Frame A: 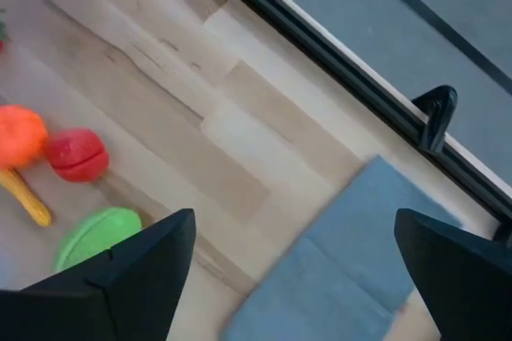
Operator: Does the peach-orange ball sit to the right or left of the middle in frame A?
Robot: left
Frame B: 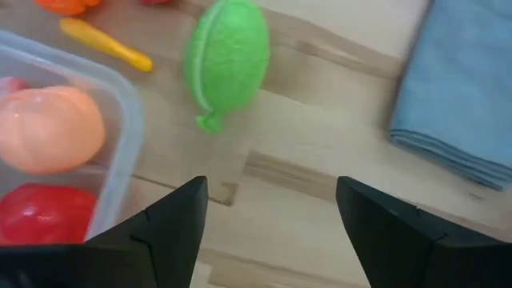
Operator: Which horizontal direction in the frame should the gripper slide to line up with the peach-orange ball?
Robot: left
